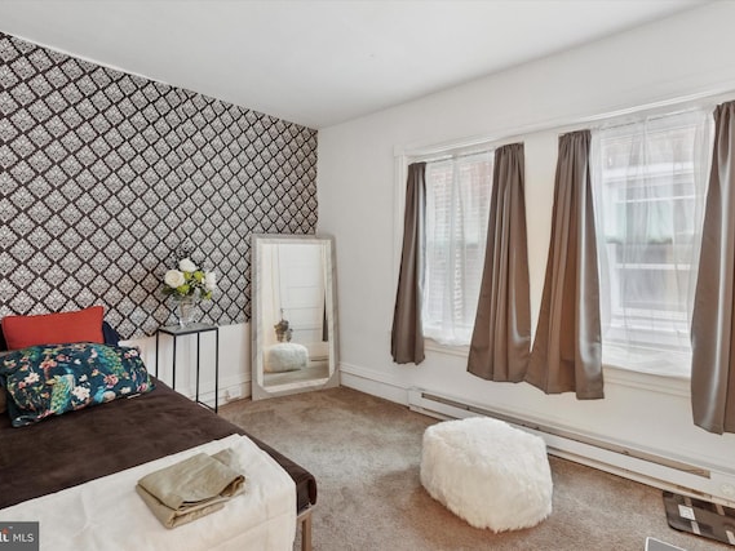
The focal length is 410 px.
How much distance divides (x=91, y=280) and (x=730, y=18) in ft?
12.9

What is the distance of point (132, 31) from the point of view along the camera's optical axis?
2356 mm

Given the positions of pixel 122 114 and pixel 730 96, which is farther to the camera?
pixel 122 114

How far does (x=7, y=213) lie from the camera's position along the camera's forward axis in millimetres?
2402

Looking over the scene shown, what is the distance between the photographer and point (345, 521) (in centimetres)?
195

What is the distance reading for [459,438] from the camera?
2158mm

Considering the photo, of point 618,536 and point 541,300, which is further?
point 541,300

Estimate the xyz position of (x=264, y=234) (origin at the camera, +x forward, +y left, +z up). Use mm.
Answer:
(3676, 927, 370)

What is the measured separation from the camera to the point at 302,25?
2.28 metres

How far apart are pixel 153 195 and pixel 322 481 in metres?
2.31

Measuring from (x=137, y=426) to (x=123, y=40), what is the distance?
2.22 m

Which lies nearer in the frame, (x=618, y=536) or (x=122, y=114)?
(x=618, y=536)

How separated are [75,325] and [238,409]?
1.37 metres

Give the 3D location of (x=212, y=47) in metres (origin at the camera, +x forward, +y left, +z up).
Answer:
(2.52, 0.95, 1.41)

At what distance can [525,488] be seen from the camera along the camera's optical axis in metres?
1.91

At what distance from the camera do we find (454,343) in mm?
3142

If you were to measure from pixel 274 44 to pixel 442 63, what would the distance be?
1.09m

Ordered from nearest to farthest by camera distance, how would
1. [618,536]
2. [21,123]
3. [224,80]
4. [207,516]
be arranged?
[207,516] < [618,536] < [21,123] < [224,80]

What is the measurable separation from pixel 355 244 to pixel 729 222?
2.63 m

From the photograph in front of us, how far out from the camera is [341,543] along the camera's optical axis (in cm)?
180

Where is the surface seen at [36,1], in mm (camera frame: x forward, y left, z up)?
(2087, 1695, 1404)

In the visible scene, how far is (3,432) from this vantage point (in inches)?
68.9

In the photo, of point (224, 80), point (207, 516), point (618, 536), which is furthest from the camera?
point (224, 80)
